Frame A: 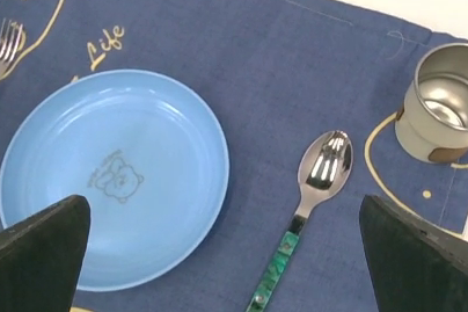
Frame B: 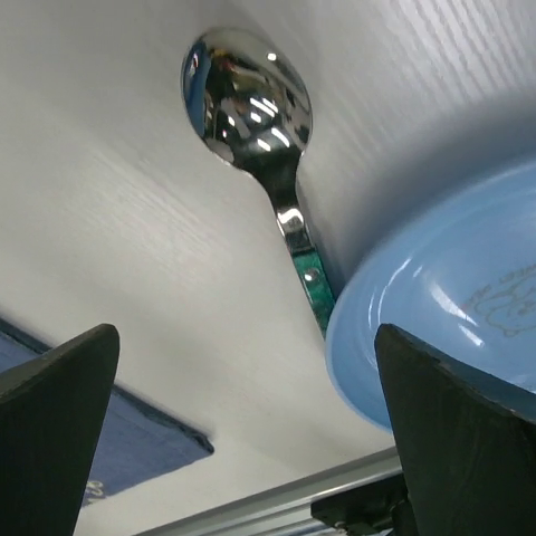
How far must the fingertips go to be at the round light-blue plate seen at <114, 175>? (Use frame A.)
280 millimeters
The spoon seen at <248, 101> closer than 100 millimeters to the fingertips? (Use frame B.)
Yep
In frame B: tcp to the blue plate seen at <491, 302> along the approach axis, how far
46 millimeters
